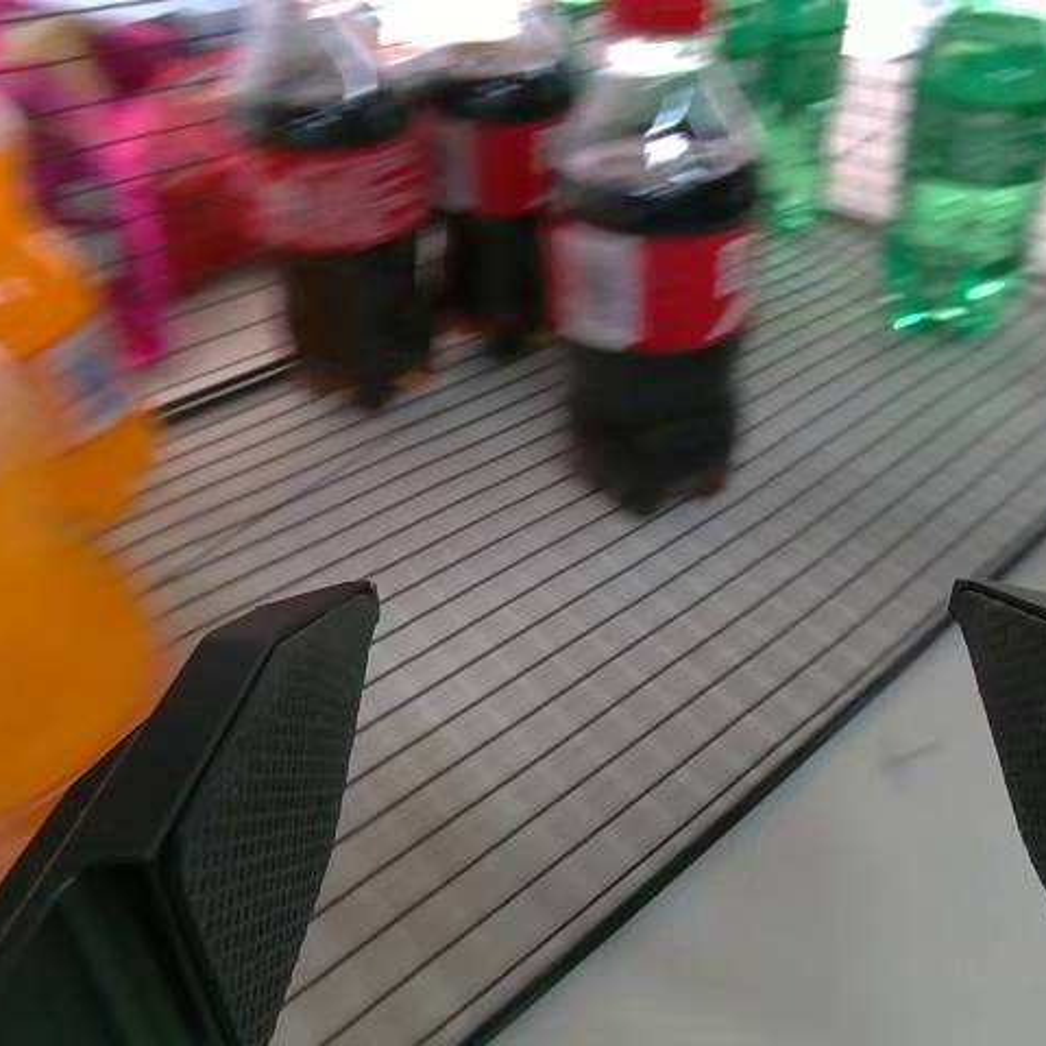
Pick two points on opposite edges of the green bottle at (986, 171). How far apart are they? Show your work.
Physical span ≈ 5.3 cm
Edges: (907, 146), (1044, 190)
Span in pixels = √((1044 − 907)² + (190 − 146)²) = 144 px
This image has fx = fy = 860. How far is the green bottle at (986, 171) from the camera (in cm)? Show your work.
Distance from the camera = focal length × physical span ÷ span in pixels = 860 × 5.3 ÷ 144 = 31.7 cm
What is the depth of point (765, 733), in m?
0.222
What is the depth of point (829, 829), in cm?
20.2
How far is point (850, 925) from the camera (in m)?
0.186
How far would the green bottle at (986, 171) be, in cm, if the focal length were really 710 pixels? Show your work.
Distance from the camera = focal length × physical span ÷ span in pixels = 710 × 5.3 ÷ 144 = 26.1 cm
